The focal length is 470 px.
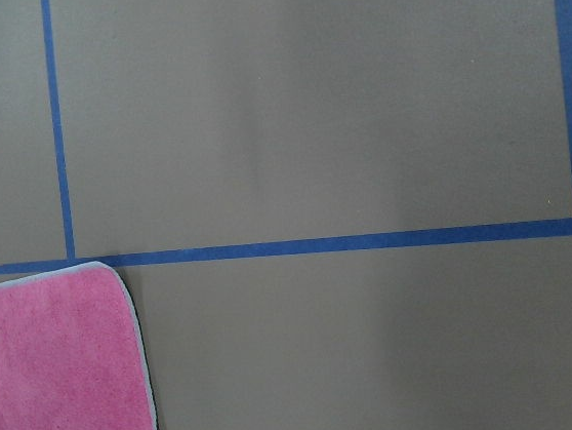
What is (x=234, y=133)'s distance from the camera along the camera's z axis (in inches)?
13.97

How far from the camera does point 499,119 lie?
28.4 centimetres

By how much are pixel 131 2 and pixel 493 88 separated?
11.40 inches

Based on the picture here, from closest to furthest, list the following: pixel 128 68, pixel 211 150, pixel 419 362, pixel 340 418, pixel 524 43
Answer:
pixel 524 43 < pixel 419 362 < pixel 340 418 < pixel 211 150 < pixel 128 68

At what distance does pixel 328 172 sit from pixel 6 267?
0.339 meters

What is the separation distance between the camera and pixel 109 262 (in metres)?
0.407

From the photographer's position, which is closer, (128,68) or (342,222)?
(342,222)

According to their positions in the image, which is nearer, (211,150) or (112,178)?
(211,150)

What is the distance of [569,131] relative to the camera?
270 mm

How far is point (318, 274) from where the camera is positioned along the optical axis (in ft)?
1.089

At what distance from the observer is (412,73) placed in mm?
303

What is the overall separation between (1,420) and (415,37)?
509 mm

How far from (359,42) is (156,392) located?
0.314 metres

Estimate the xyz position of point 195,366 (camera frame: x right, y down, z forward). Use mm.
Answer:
(-72, 121, 374)

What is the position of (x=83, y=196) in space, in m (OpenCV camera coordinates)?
(-0.179, -0.016, 0.416)

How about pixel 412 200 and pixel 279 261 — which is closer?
pixel 412 200

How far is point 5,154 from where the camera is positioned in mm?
454

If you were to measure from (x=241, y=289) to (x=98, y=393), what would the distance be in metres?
0.171

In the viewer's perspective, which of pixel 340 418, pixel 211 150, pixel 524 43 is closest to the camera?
pixel 524 43

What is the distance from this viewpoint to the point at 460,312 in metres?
0.296

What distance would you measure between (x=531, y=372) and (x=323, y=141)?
19.3cm

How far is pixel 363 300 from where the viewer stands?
320mm

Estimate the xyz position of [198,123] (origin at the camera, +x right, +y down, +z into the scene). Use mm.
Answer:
(-68, -71, 367)
